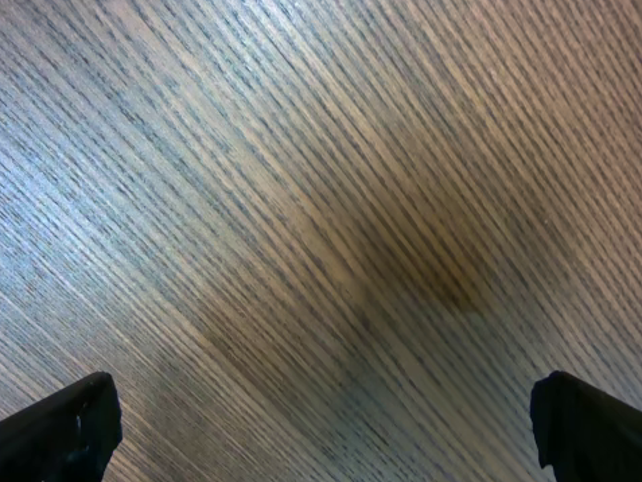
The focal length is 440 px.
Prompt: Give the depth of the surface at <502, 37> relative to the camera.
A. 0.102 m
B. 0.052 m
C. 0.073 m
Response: A. 0.102 m

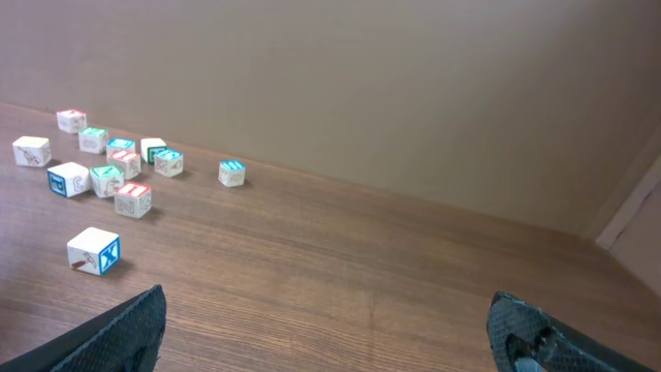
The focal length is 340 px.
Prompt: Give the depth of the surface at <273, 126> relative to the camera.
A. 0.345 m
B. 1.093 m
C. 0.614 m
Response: C. 0.614 m

